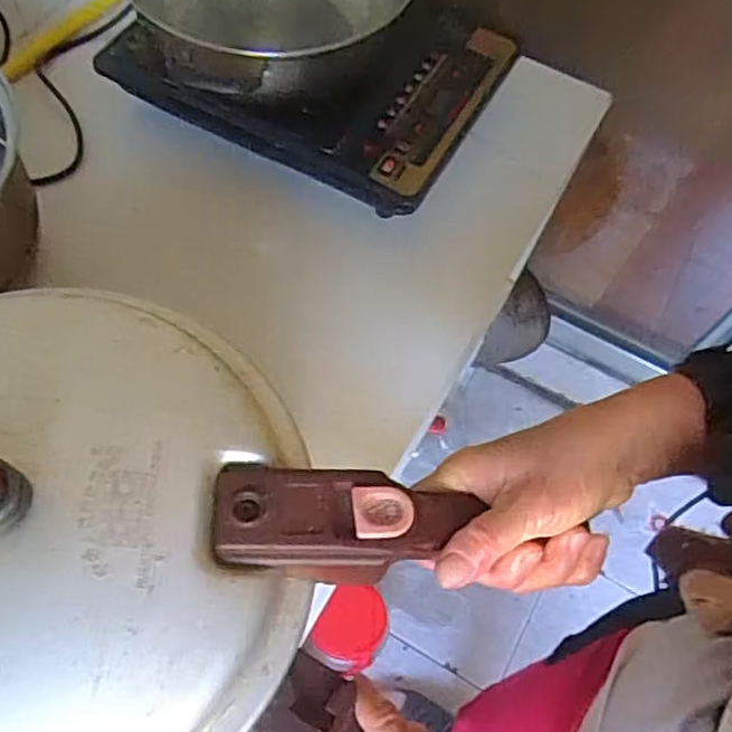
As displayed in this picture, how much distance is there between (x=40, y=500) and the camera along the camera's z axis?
0.977 ft

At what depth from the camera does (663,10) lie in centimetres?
101.0

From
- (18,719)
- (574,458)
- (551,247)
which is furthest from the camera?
(551,247)

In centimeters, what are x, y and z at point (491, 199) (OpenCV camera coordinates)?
(13.9, -18.7, 82.8)

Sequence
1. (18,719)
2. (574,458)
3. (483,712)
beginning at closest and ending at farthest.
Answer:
1. (18,719)
2. (574,458)
3. (483,712)

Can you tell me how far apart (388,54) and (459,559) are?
0.565 m

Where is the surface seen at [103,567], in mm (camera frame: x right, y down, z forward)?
(-115, 89, 289)

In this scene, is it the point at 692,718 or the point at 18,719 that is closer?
the point at 18,719

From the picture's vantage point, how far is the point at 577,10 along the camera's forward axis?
1.139 m

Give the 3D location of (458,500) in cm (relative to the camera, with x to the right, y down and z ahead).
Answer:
(4.4, 6.8, 34.5)

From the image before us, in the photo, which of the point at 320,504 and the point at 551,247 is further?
the point at 551,247

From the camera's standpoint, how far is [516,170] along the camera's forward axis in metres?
0.804

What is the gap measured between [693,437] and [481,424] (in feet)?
3.428

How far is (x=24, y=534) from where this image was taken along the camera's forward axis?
28.9 cm

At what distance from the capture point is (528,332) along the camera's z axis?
1.222 metres

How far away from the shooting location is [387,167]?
657mm

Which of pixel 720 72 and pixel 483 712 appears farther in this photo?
pixel 720 72

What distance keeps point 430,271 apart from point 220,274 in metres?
0.257

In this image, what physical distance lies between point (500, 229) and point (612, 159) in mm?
441

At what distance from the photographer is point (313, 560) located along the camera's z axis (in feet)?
1.035

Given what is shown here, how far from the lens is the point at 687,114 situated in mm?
1131

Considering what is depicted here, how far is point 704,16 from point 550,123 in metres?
0.388

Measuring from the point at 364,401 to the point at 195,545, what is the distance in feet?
2.081
